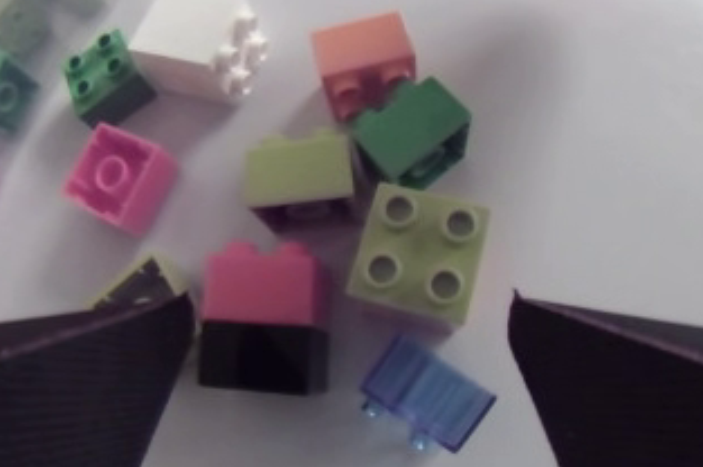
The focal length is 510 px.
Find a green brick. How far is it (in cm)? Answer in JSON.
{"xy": [423, 236], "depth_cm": 12.9}
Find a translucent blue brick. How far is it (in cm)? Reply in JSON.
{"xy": [418, 387], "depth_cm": 12.3}
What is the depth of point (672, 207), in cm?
15.8
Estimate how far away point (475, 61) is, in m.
0.189
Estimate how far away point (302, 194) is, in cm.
14.5
